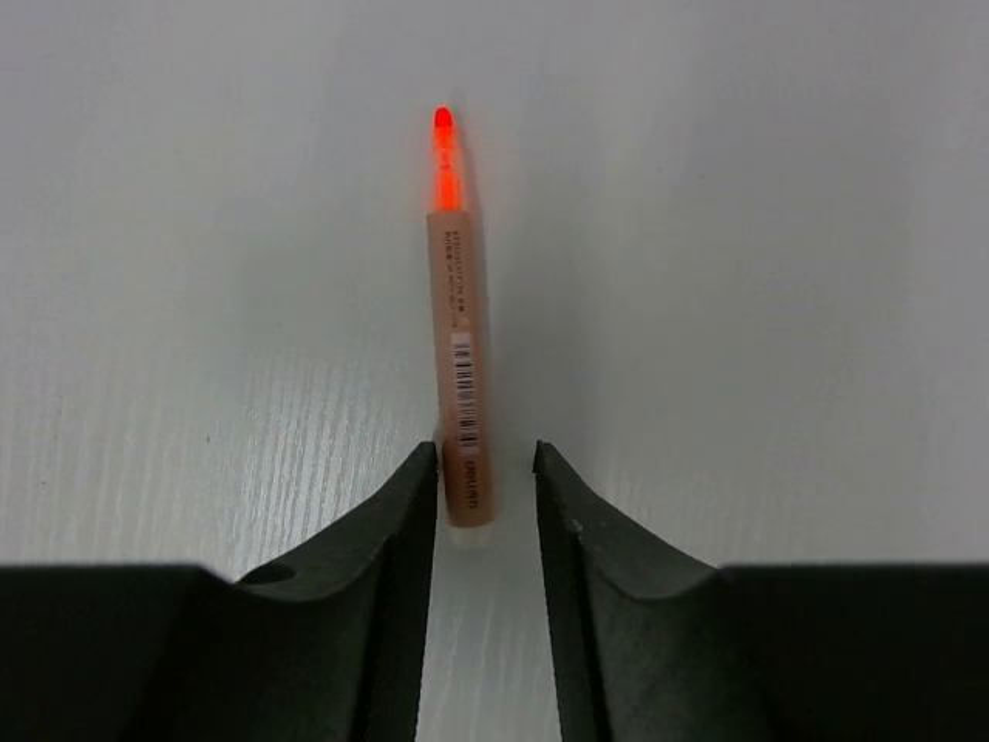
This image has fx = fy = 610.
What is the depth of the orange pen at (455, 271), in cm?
15.0
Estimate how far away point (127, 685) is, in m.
0.031
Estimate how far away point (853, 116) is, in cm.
15.2
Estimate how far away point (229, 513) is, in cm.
15.6
